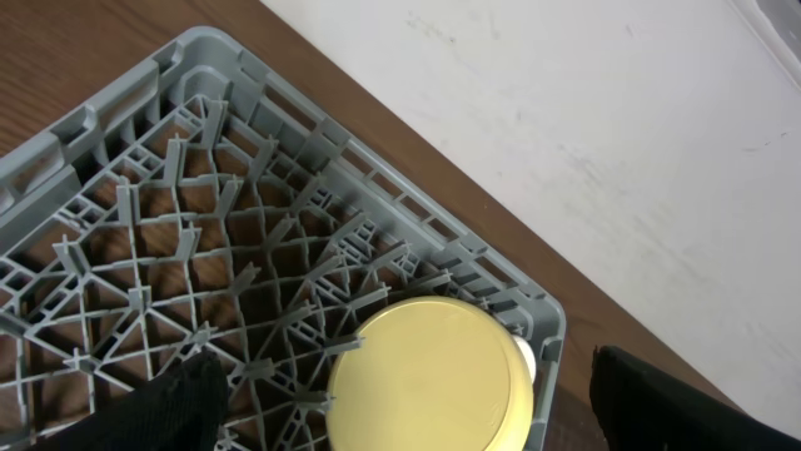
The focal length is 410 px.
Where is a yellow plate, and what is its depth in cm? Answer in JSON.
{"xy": [432, 390], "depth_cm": 33.4}
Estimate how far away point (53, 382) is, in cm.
30.1
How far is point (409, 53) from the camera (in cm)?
50.5
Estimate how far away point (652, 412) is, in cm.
7.3
